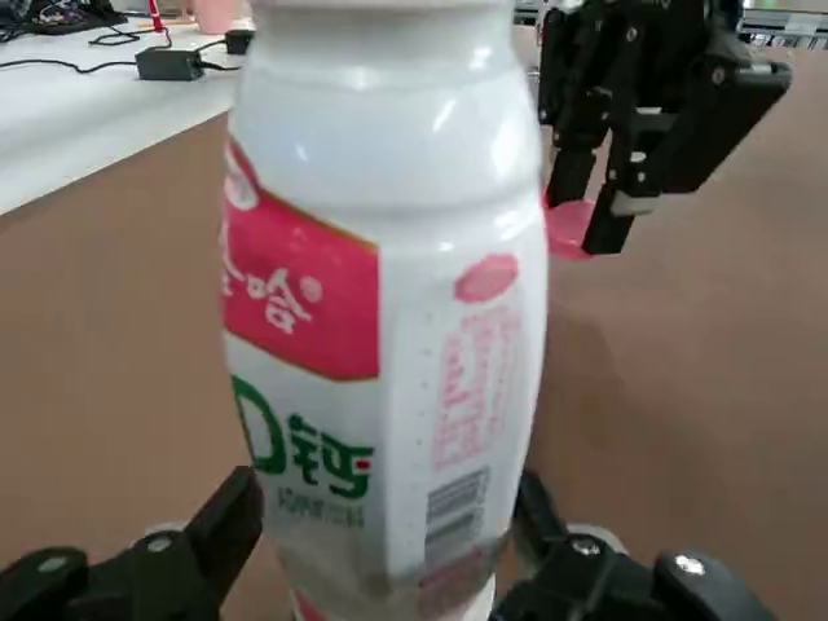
How far is the cap @ (569, 229) beyond where the jaws currently end, along the gripper axis? Measure in centimeters.
=> That'd be 14.2cm.
From the wrist cam's point of view, where is the cap @ (569, 229) relative to the gripper's aim, horizontally and vertically? Measure in centimeters.
=> Correction is 9.3cm to the right and 8.4cm up.
